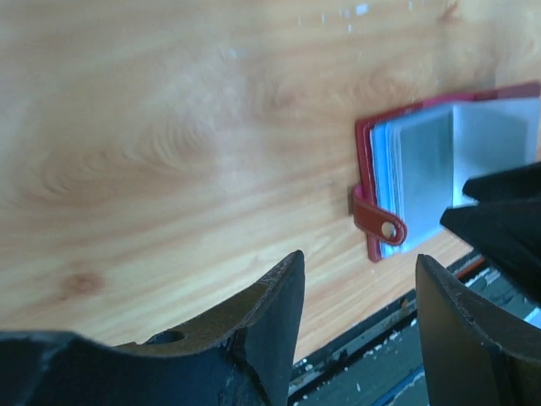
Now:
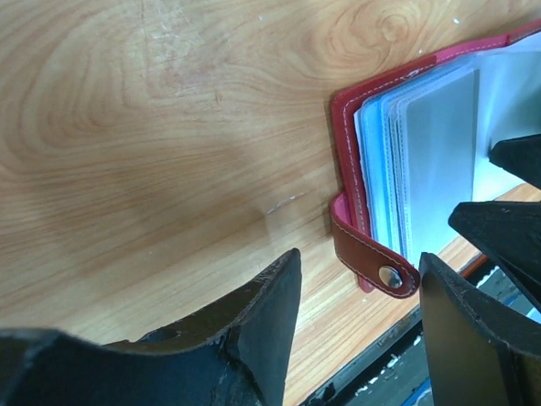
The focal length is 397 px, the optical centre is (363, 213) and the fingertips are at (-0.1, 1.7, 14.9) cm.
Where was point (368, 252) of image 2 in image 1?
[375, 216]
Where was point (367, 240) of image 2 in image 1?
[375, 208]
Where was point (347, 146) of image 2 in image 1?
[364, 153]
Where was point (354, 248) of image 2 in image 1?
[367, 216]
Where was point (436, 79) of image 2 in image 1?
[422, 115]
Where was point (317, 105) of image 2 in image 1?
[346, 126]
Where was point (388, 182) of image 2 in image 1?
[389, 178]
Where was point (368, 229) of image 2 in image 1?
[376, 204]
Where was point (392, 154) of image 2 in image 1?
[392, 160]
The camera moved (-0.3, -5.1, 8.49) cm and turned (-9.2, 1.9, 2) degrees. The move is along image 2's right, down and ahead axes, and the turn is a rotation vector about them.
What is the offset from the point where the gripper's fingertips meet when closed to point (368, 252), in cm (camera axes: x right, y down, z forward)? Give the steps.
In image 1: (375, 216)
Lens distortion: small
Without the rotation = (375, 216) rotated by (9.2, -1.9, -2) degrees = (361, 152)
Disparity in y = 152 - 252 = -100 px
Pixels from centre = 152 - 213 = -61 px
Depth = (focal length × move down - pixels from centre × move ahead) / disparity = (397 × (-5.1) - (-61) × 8.49) / (-100) = (-2024.7 - (-517.89)) / (-100) = -1506.81 / (-100) = 15.1 cm
Right of the camera = (x - centre x) × depth / focal length = (368 - 363) × 15.1 / 397 = 0.2 cm
Down from the camera = (y - centre y) × depth / focal length = (252 - 213) × 15.1 / 397 = 1.5 cm
Offset = (right, down, depth) - fingertips = (0.2, 1.5, 15.1) - (-0.1, 1.7, 14.9) = (0.3, -0.2, 0.2) cm
Is that point where the fingertips would close? yes
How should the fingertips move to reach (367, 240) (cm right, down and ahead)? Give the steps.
In image 1: (375, 208)
Lens distortion: small
Without the rotation = (375, 208) rotated by (9.2, -1.9, -2) degrees = (361, 143)
Disparity in y = 143 - 240 = -97 px
Pixels from centre = 143 - 213 = -70 px
Depth = (focal length × move down - pixels from centre × move ahead) / disparity = (397 × (-5.1) - (-70) × 8.49) / (-97) = (-2024.7 - (-594.3)) / (-97) = -1430.4 / (-97) = 14.7 cm
Right of the camera = (x - centre x) × depth / focal length = (367 - 363) × 14.7 / 397 = 0.1 cm
Down from the camera = (y - centre y) × depth / focal length = (240 - 213) × 14.7 / 397 = 1.0 cm
Offset = (right, down, depth) - fingertips = (0.1, 1.0, 14.7) - (-0.1, 1.7, 14.9) = (0.2, -0.7, -0.2) cm
Is that point where the fingertips would close? yes
